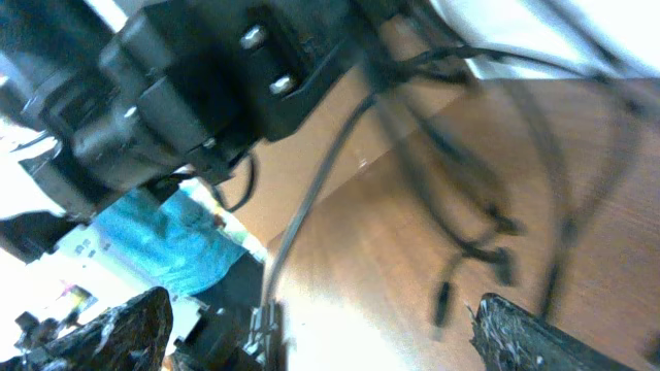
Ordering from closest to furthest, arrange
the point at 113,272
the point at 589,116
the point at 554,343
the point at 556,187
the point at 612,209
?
the point at 554,343, the point at 612,209, the point at 113,272, the point at 556,187, the point at 589,116

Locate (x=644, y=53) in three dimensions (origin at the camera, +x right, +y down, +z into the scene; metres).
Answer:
(0.473, -0.197, 0.497)

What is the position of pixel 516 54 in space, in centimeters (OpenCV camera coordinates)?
(42.4, -29.4, 74.5)

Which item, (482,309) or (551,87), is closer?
(482,309)

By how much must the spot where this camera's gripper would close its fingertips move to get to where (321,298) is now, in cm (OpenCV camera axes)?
(-1.1, 17.5, 52.6)

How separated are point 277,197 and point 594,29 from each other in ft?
2.587

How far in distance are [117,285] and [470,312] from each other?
1.427ft

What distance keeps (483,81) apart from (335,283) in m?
0.702

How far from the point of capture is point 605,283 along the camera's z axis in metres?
0.325

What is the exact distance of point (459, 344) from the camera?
37.3 centimetres

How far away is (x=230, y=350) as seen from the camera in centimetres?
45.3

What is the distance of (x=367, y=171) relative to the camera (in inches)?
38.11

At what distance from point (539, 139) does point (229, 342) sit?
0.589 meters

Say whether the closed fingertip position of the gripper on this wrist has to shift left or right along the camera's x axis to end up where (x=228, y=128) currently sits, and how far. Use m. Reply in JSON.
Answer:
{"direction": "left", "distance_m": 0.041}

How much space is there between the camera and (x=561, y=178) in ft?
1.534

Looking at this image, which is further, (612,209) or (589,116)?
(589,116)

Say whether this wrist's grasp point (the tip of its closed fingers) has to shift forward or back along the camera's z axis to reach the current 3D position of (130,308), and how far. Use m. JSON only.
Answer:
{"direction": "back", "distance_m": 0.019}

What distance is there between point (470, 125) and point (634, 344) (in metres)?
0.575

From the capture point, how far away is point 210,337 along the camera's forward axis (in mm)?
445

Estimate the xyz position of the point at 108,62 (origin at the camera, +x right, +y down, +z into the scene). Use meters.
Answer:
(-0.077, -0.043, 0.117)

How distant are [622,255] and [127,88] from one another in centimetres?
44.2

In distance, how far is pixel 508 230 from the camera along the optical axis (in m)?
0.458

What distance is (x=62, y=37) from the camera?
0.555 ft

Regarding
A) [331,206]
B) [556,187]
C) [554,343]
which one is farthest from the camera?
[331,206]

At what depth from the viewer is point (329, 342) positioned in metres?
0.512

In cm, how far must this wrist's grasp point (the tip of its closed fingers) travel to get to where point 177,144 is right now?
8.5

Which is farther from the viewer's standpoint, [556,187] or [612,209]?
[556,187]
